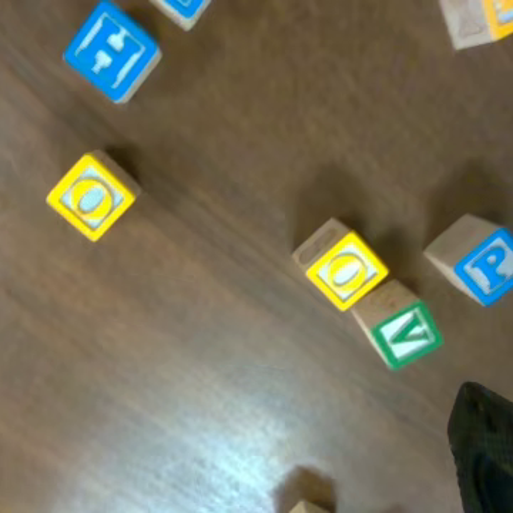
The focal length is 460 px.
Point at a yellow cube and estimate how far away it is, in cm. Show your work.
Pixel: (344, 268)
Edge pixels: (314, 235), (366, 292)
Size in the image = √((366 - 314)² + (292 - 235)²) = 77 px
Real size ≈ 3.9 cm
Distance = focal length × real size / size in the image = 460 × 3.9 / 77 = 23.3 cm
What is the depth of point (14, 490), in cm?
30.4
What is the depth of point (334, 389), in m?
0.281
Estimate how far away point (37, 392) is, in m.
0.281
